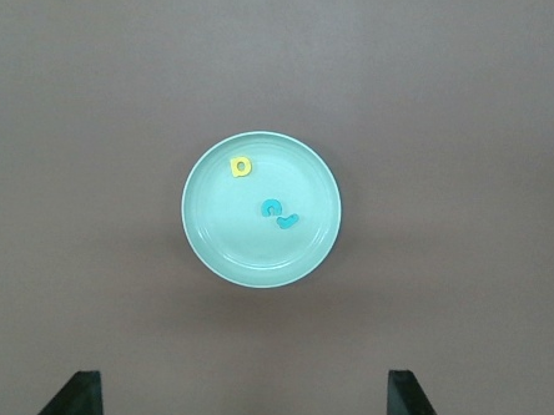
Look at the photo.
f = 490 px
Say whether the spot at pixel (340, 278) is located less than 100 centimeters from the camera that shot this. Answer yes or no.
=> yes
Estimate how far from the lens the spot at pixel (260, 218) is. Answer in a sentence.
=> From the viewpoint of this photo, the spot at pixel (260, 218) is 62.1 centimeters away.
What's the depth to the spot at pixel (35, 133)? Answer in a sentence.
=> The spot at pixel (35, 133) sits 61.1 centimeters from the camera.
Estimate the camera's range to the spot at pixel (473, 0). Answer in a sentence.
=> The spot at pixel (473, 0) has a depth from the camera of 56.9 centimeters.
Find the distance between the spot at pixel (25, 24) and the camera. Answer in a sentence.
=> The camera depth at the spot at pixel (25, 24) is 58.4 centimeters.
Estimate how far from the lens the spot at pixel (388, 253) is. Answer in a sentence.
=> The distance from the camera to the spot at pixel (388, 253) comes out to 63.2 centimeters.
